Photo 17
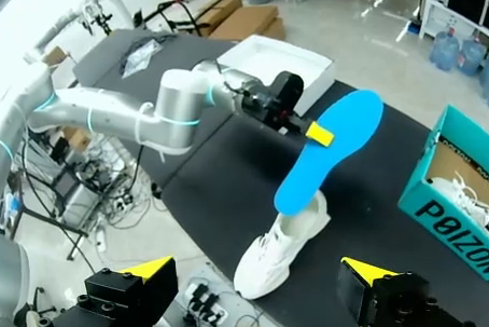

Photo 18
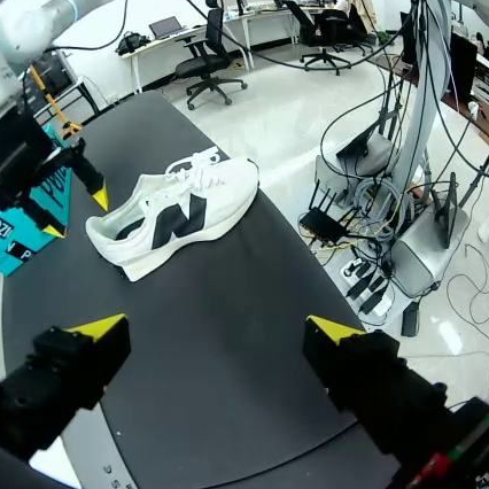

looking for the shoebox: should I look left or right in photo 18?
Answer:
left
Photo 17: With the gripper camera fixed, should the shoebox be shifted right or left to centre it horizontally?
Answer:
left
